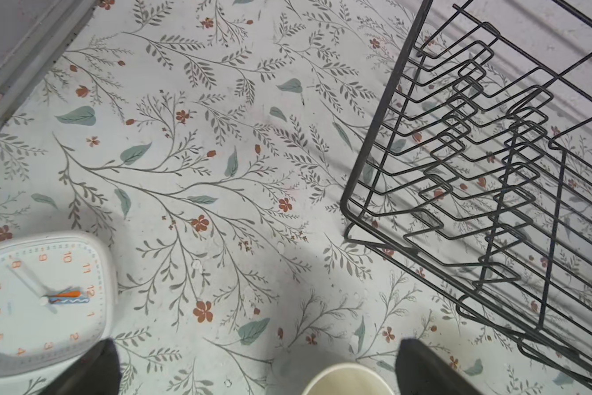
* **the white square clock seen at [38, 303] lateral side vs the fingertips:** left
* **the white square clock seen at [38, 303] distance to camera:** 0.210 m
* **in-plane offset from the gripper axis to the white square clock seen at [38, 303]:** 0.160 m to the left and 0.076 m down
